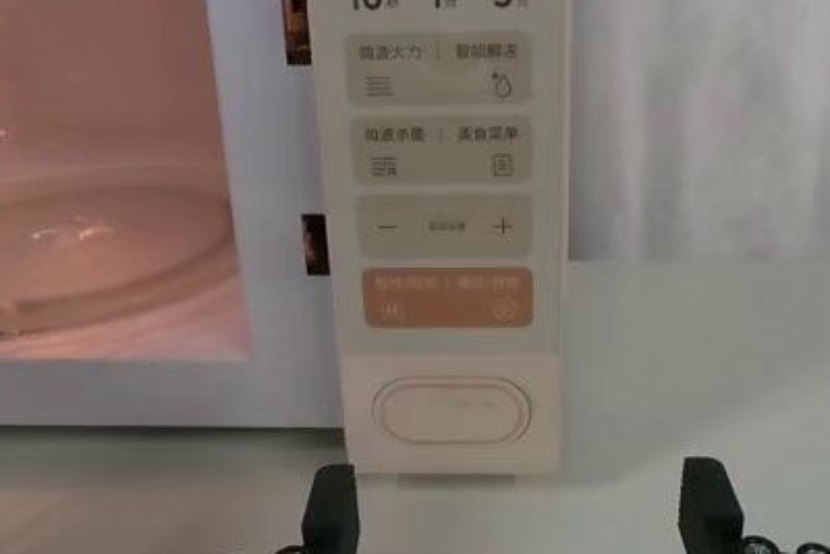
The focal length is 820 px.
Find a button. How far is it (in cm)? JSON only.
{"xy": [451, 411], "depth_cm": 29.6}
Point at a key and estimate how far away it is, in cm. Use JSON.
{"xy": [445, 299], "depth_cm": 28.0}
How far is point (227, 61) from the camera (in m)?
0.269
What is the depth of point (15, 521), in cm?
30.2
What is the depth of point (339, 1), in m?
0.248
